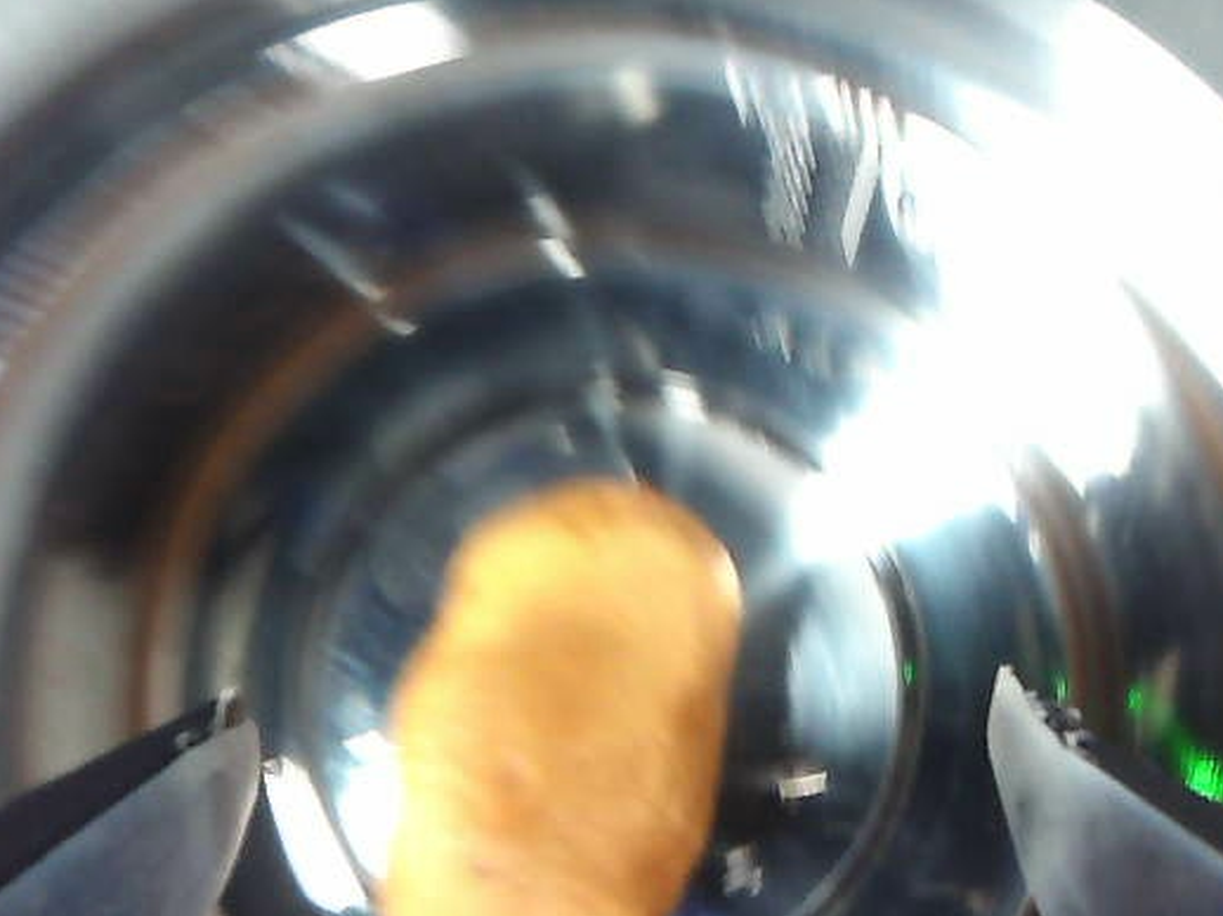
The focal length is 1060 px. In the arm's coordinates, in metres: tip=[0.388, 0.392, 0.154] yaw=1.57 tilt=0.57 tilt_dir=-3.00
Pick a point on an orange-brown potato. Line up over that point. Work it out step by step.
Orange-brown potato: pixel (563, 690)
Going straight down, the gripper lands at: (643, 721)
Gap right in the picture ≈ -0.012 m
Gap up in the picture ≈ 0.004 m
Picture right, in the arm's axes = (cos(yaw), sin(yaw)) = (cos(1.57), sin(1.57)) = (0.001, 1.000)
Picture up, in the arm's axes = (-sin(yaw), cos(yaw)) = (-1.000, 0.001)
Move = gap right * picture right + gap up * picture up = -0.012 * (0.001, 1.000) + 0.004 * (-1.000, 0.001) = (-0.004, -0.012) m
New position = tip + move = (0.388, 0.392) + (-0.004, -0.012) = (0.384, 0.380) m
Length of the move = sqrt((-0.004)^2 + (-0.012)^2) = 0.013 m
Lined up before the move (within 0.02 m)? 0.013 < 0.02, so yes
